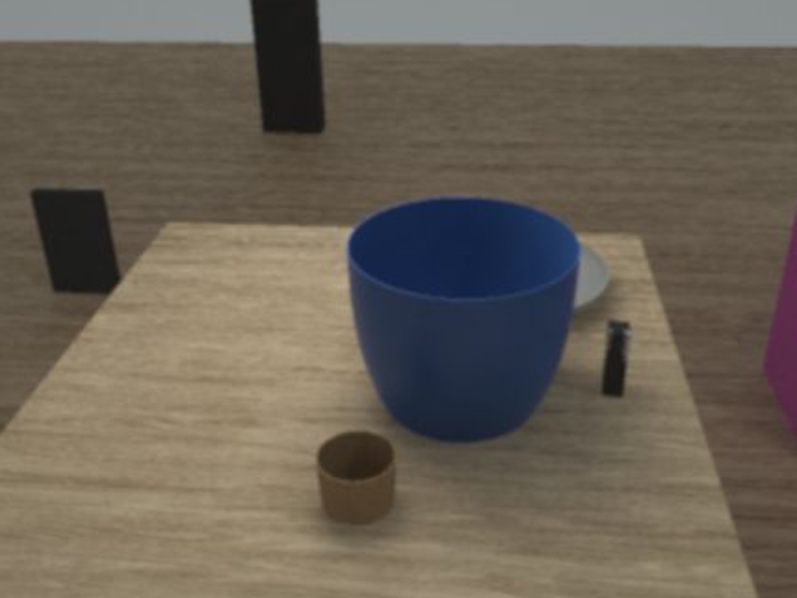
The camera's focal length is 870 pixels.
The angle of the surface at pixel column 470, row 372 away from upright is 6°.
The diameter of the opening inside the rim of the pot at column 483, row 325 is 25 centimeters.
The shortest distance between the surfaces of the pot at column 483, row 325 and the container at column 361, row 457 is 6 centimeters.
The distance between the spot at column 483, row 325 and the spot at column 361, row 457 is 19 centimeters.
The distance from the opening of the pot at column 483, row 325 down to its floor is 19 centimeters.
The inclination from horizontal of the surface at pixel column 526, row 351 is 86°.
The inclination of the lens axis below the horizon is 30°.
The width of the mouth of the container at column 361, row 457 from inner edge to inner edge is 8 centimeters.
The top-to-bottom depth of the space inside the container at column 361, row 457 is 5 centimeters.
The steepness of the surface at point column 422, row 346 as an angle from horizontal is 87°.
